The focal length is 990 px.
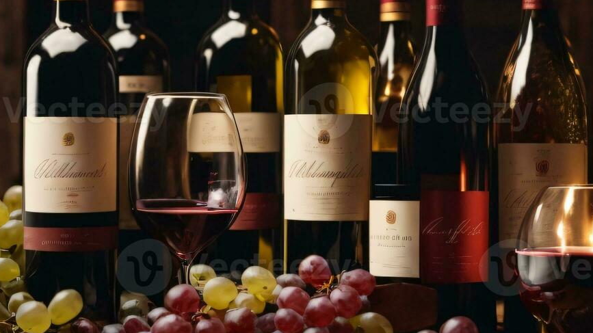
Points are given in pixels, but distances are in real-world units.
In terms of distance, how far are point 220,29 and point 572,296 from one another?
49 centimetres

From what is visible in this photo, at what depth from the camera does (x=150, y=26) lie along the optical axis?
264 centimetres

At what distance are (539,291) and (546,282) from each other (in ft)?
0.04

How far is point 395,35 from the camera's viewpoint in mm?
1211

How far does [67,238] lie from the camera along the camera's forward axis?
0.95 meters

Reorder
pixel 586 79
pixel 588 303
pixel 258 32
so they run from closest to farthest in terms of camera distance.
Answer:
pixel 588 303, pixel 258 32, pixel 586 79

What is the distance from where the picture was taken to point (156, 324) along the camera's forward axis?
84cm

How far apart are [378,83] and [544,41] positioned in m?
0.21

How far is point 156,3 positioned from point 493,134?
1701mm

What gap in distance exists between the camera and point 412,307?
975 millimetres

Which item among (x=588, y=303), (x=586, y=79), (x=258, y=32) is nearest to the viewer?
(x=588, y=303)

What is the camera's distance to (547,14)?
1.15 m

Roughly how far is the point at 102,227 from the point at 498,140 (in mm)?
467

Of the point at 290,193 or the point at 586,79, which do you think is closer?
the point at 290,193

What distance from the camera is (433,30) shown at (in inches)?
42.2

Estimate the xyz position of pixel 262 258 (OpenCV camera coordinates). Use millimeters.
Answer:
(-38, 102, 1111)

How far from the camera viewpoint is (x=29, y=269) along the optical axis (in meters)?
0.98

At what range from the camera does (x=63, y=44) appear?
3.22 feet

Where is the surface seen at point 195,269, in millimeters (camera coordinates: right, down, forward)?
(-105, 107, 1035)

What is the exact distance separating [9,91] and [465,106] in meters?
1.79

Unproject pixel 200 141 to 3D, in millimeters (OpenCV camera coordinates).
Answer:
(-89, -23, 910)

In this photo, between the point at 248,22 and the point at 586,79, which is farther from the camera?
the point at 586,79
